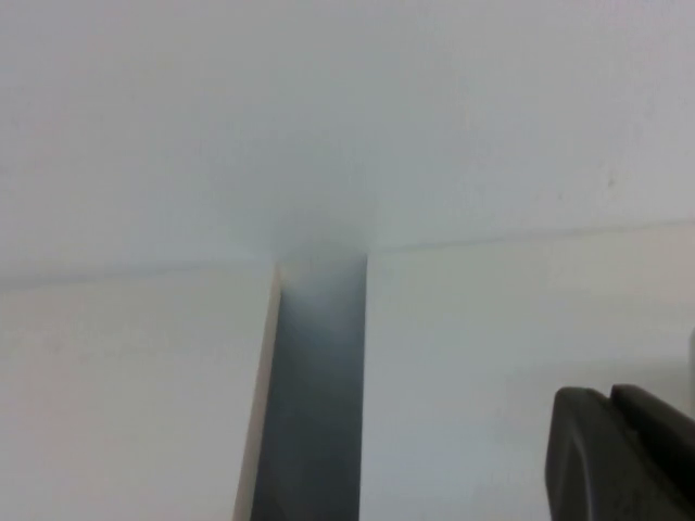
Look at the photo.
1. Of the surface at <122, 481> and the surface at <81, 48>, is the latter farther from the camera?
Yes.
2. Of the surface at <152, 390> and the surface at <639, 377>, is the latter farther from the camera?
No.
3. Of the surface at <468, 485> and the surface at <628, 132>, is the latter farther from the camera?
Yes.
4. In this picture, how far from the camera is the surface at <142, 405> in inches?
19.5 inches.
